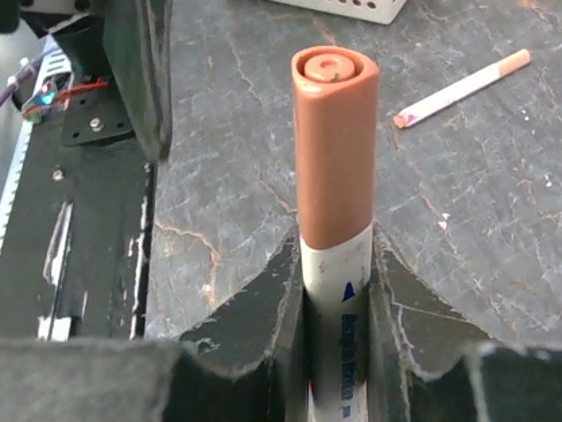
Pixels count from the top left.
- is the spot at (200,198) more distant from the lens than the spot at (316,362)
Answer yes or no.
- yes
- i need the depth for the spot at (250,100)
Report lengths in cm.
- Depth: 49.8 centimeters.
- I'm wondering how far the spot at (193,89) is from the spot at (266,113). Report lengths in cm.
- Close to 8.2 centimeters.
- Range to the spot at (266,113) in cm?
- That's 48.5 centimeters.
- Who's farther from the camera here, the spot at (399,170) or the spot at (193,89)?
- It's the spot at (193,89).
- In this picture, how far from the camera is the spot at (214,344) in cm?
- About 7.9 centimeters from the camera.
